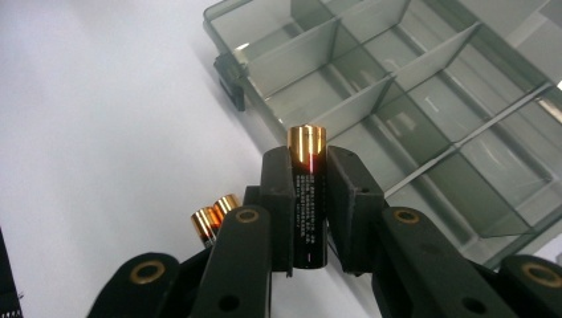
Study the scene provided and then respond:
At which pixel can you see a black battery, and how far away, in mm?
[305,199], 96 mm

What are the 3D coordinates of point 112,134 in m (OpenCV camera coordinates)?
(-0.116, -0.017, 0.197)

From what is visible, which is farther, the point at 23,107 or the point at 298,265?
the point at 23,107

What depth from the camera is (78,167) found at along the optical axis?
190mm

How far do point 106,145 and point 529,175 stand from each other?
0.27 metres

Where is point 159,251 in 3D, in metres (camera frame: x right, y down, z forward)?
(-0.072, 0.055, 0.172)

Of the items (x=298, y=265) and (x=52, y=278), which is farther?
(x=52, y=278)

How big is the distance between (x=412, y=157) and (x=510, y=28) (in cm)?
12.7

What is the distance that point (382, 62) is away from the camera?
0.668 feet

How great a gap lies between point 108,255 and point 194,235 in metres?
0.05

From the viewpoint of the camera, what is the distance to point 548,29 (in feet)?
0.66

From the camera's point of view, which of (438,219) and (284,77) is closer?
(438,219)

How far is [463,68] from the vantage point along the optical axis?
19.5 cm

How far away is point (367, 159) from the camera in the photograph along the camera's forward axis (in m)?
0.18

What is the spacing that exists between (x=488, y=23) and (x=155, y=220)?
0.27 m

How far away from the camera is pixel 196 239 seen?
0.562 ft

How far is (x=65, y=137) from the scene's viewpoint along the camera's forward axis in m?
0.20

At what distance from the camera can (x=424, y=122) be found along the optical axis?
14.6 centimetres
